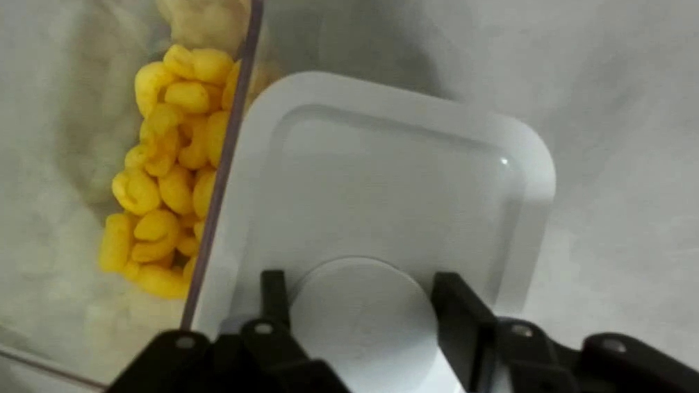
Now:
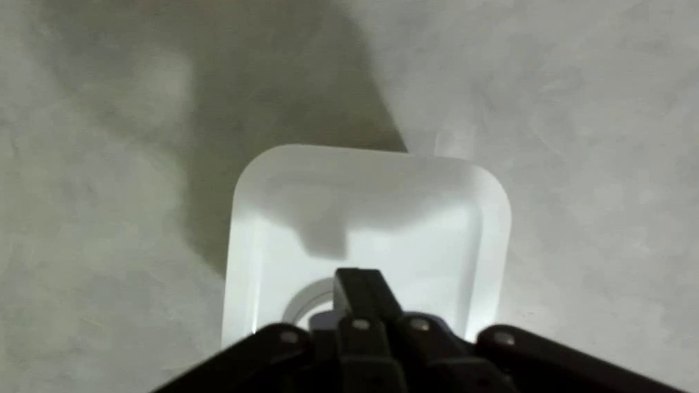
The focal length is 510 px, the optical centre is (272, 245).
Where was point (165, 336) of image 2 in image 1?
[19, 231]
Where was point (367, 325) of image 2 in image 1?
on the gripper
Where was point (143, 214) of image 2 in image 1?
[11, 88]
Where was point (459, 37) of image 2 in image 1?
out of view
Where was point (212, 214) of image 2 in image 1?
[82, 92]
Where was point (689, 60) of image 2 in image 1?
out of view
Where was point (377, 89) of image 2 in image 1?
out of view
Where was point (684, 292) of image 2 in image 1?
[598, 218]
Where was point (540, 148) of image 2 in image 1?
[437, 37]
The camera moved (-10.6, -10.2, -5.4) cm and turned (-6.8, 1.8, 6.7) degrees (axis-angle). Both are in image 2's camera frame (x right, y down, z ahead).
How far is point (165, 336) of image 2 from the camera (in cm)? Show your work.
Match in image 1: (19, 231)
Lens distortion: small
Without the rotation = (19, 231) rotated by (6.8, -1.8, -6.7) degrees = (-7, 201)
Disparity in x = -7 − 165 = -172 px
Pixels from centre = -7 − 272 = -279 px
Depth = (focal length × move right − pixels from centre × move ahead) ÷ disparity = (510 × (-10.6) − (-279) × (-5.4)) ÷ (-172) = (-5406 − 1506.6) ÷ (-172) = -6912.6 ÷ (-172) = 40.2 cm
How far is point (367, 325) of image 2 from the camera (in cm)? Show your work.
Match in image 1: it moves with the camera, so can't triangulate
Depth ≈ 12.7 cm
